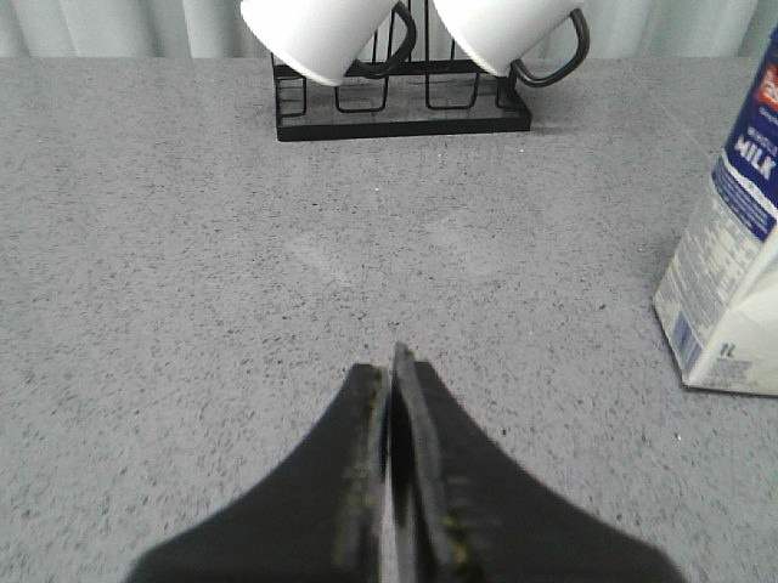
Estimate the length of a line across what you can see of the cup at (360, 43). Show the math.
True span ≈ 11.9 cm
Edge pixels: (263, 43), (413, 43)
Span in pixels = 413 - 263 = 150 px
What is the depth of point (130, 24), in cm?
61.7
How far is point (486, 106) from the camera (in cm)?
55.9
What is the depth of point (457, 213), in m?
0.436
